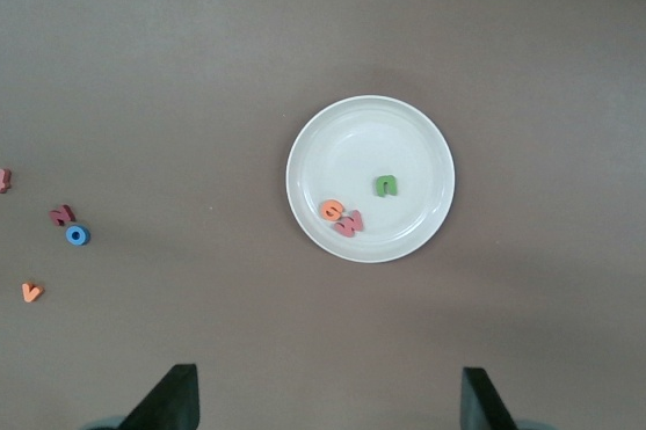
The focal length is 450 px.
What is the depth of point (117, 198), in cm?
56.7
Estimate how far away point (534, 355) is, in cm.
58.9
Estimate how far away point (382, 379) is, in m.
0.603
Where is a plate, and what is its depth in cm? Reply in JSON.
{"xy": [362, 139], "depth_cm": 53.7}
